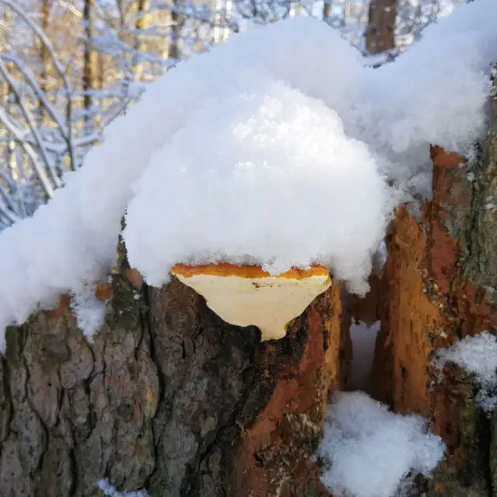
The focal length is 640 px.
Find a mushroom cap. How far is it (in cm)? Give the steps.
Location: (255, 293)
Edge pixels: (172, 273), (324, 290)
Size in pixels = √((324 - 172)² + (290 - 273)²) = 153 px
Real size ≈ 11.5 cm
Depth = focal length · real size / size in pixels = 640 · 11.5 / 153 = 48.1 cm
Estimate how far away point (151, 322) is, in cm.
61.7
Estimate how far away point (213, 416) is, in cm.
61.1
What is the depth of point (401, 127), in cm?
57.2
